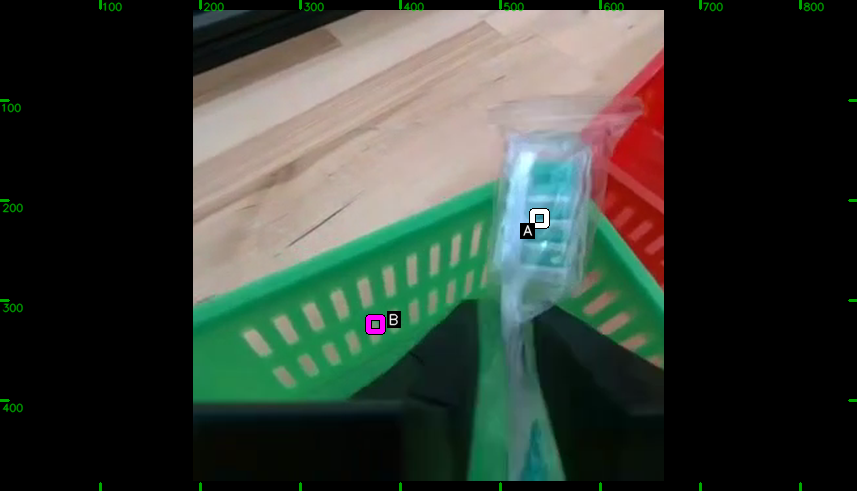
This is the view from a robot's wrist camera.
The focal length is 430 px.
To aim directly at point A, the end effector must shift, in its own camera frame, up.
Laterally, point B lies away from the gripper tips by thirty-nine millimetres left.
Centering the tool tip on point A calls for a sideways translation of six millimetres right.
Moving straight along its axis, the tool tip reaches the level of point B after sixteen millimetres.
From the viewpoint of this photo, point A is one hundred one millimetres away.
